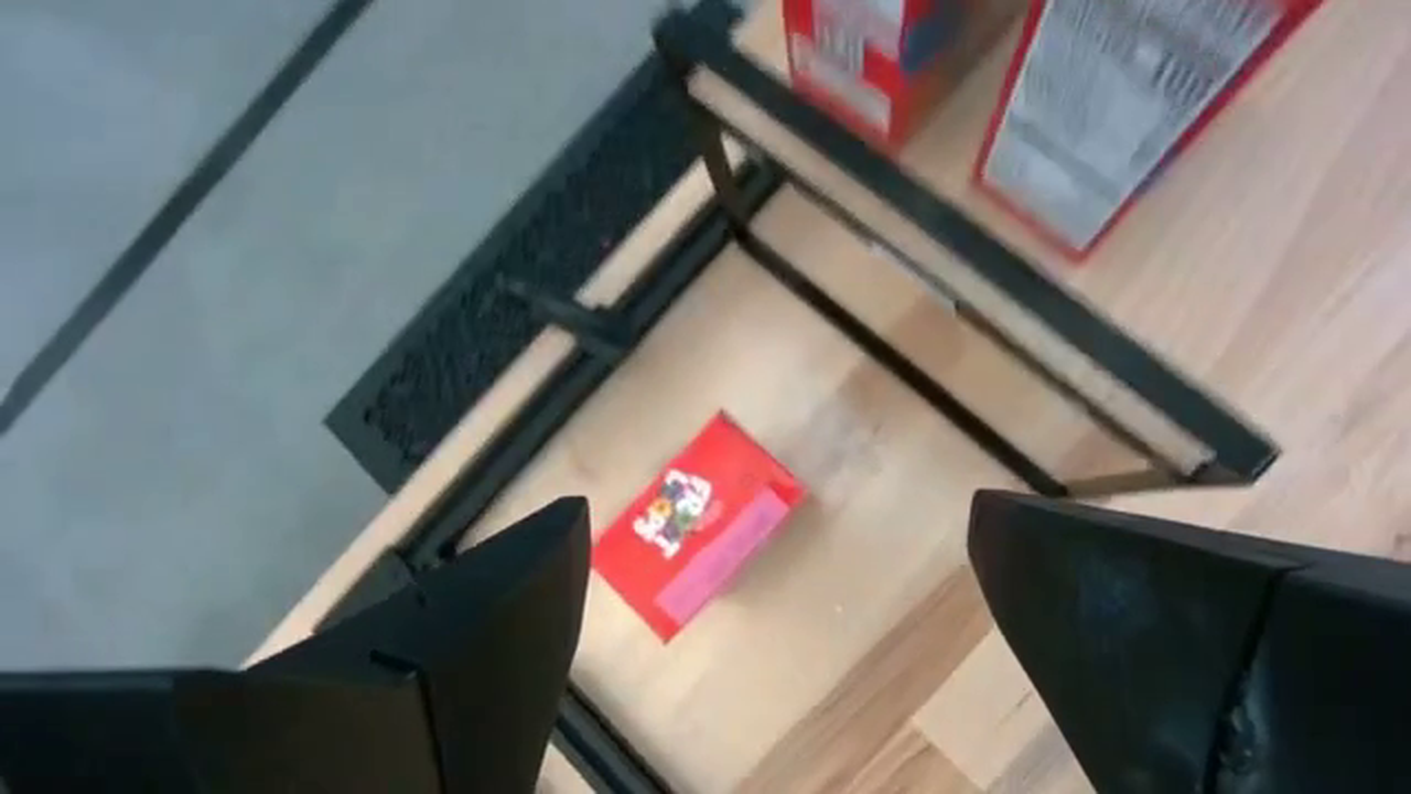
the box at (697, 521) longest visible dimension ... 2.7 in.
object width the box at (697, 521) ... 1.6 in.
